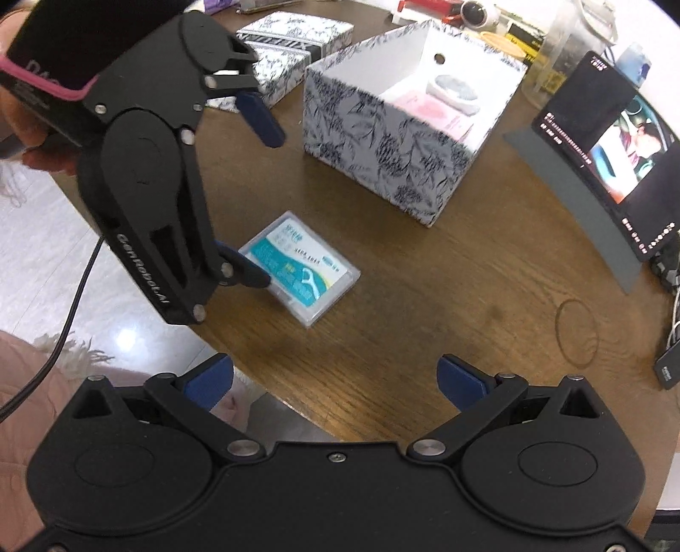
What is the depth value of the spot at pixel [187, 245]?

Approximately 0.123 m.

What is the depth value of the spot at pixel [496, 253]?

Approximately 0.284 m.

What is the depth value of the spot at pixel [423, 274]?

Approximately 0.267 m.

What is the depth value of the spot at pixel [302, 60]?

Approximately 0.342 m.

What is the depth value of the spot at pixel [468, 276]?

Approximately 0.271 m.

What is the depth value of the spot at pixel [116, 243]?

Approximately 0.092 m.

